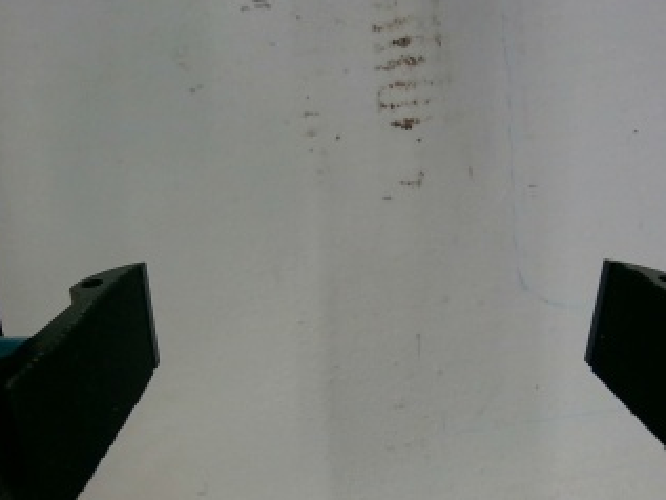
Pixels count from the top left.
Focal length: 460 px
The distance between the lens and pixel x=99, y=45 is 243mm.
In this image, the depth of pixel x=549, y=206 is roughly 277mm.
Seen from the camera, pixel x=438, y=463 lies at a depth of 287mm.
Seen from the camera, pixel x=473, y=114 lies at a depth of 267mm.
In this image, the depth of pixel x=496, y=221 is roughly 275mm.
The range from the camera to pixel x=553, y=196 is 277mm.
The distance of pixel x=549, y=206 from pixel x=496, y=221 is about 34mm.
